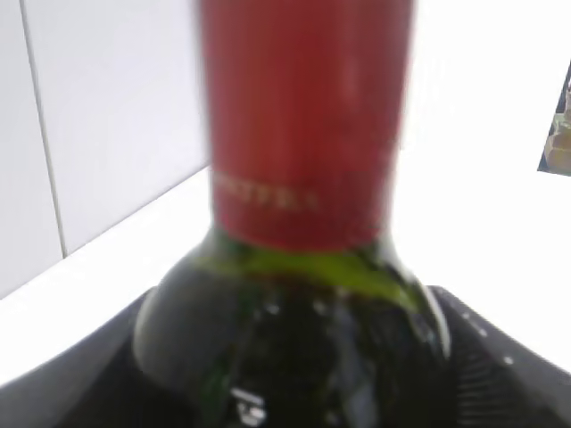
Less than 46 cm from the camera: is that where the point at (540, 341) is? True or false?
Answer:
true
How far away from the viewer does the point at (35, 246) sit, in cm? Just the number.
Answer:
35.5
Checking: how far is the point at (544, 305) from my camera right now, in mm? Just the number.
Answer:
336
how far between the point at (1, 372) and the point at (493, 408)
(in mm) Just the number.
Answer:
274
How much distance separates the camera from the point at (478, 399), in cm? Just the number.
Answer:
8.5
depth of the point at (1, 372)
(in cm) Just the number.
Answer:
25.3
